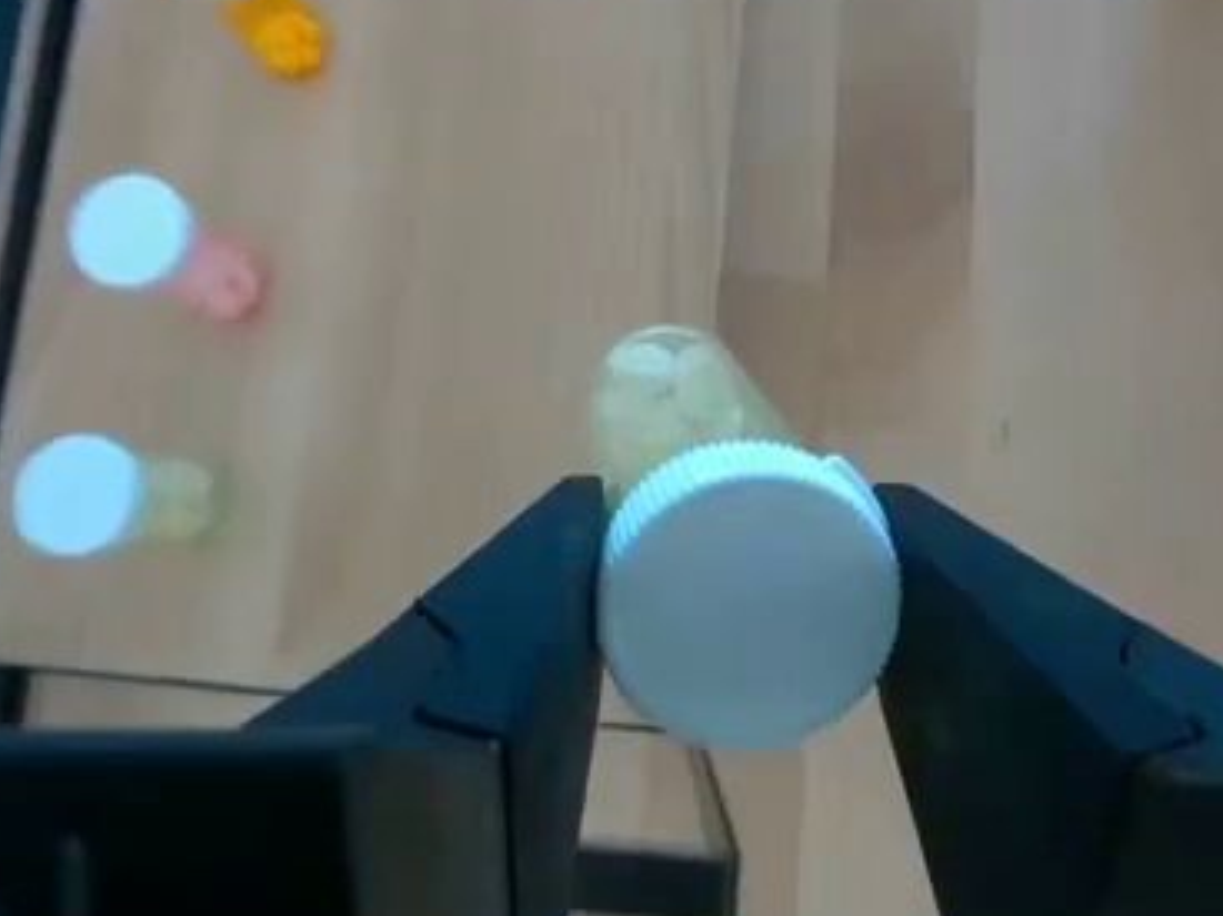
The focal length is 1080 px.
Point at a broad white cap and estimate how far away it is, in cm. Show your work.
Position in the image: (81, 474)
Endpoints: (14, 494), (141, 494)
Span in the image = 141 − 14 = 127 px
True span ≈ 2.7 cm
Distance = focal length × true span ÷ span in the image = 1080 × 2.7 ÷ 127 = 23.0 cm
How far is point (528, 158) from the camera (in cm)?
31.5
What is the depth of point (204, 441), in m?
0.299
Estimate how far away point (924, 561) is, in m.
0.087
